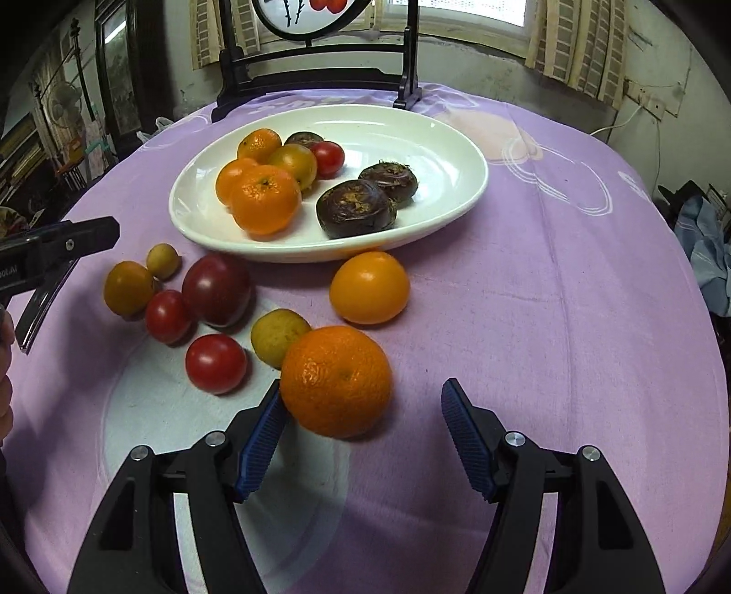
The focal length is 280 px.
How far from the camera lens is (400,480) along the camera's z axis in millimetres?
102

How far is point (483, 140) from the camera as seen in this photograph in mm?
270

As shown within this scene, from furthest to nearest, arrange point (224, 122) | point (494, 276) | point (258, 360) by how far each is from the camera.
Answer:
1. point (224, 122)
2. point (494, 276)
3. point (258, 360)

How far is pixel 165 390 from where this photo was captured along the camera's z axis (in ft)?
0.396

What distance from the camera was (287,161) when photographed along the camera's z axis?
0.561 ft

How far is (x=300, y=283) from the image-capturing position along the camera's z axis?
0.520ft

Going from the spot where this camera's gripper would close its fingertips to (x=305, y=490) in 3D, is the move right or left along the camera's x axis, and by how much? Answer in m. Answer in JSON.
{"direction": "left", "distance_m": 0.027}

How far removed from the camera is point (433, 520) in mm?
91

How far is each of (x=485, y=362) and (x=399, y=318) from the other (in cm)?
5.1

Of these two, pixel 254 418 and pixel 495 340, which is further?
pixel 495 340

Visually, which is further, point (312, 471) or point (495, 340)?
point (495, 340)

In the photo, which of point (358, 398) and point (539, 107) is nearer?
point (358, 398)

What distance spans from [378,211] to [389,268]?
42 millimetres

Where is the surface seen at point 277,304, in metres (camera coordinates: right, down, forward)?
(-0.050, -0.004, 0.151)

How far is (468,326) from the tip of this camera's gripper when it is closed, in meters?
0.062

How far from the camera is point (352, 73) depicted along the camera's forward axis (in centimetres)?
33.3

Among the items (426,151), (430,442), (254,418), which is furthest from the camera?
(426,151)

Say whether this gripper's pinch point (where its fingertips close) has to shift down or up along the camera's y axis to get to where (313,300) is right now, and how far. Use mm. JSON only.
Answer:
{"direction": "up", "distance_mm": 42}

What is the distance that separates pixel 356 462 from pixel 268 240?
13.8cm

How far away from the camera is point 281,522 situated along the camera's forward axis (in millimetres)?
91

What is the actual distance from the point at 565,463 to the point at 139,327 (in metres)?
0.232

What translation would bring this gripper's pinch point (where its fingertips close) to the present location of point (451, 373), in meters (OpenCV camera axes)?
(0.039, -0.006, 0.000)

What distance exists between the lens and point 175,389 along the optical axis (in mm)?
122

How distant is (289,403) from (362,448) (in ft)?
0.126

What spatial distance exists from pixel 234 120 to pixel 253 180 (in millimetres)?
329

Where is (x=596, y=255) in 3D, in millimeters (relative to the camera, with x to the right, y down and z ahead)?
(190, -46, 172)

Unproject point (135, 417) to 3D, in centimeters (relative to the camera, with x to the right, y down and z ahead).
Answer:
(-13.0, 6.0, 11.0)
